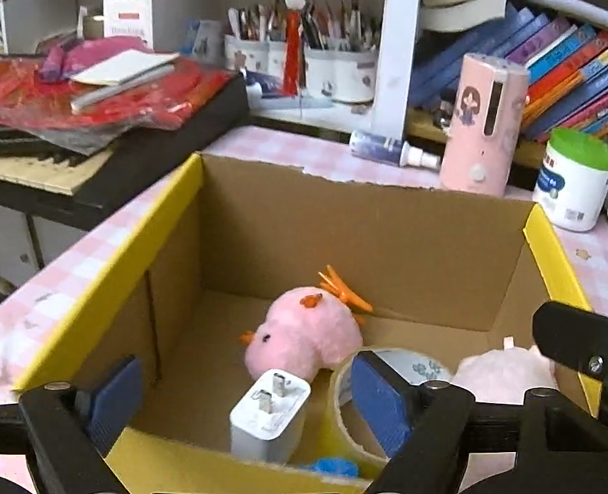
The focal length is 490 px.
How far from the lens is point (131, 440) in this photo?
14.3cm

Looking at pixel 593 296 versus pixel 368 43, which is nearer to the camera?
pixel 593 296

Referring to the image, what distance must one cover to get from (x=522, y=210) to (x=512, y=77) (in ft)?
0.798

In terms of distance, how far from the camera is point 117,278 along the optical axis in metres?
0.213

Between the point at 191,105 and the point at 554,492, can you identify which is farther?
the point at 191,105

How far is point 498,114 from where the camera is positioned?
49.3 cm

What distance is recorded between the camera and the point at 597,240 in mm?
514

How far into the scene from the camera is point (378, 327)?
36.2cm

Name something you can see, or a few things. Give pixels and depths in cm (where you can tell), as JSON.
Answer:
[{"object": "pink chick plush", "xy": [306, 333], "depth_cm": 29.1}, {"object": "tape roll", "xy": [404, 369]}, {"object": "white charger plug", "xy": [270, 415], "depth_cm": 22.9}, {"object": "open cardboard box", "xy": [365, 211], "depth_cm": 32.3}]

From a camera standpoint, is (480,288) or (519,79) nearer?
(480,288)

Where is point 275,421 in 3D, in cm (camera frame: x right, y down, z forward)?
(-1.3, 8.4, 22.7)

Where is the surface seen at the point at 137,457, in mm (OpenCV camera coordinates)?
(-55, 72, 148)

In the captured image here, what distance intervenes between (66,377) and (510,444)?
16.2 centimetres

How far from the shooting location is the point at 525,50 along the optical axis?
594 mm

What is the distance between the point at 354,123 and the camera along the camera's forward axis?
0.740 m

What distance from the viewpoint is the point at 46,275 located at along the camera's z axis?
37.2cm

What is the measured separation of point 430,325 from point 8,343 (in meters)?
0.319

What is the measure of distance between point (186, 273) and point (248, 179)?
77 millimetres
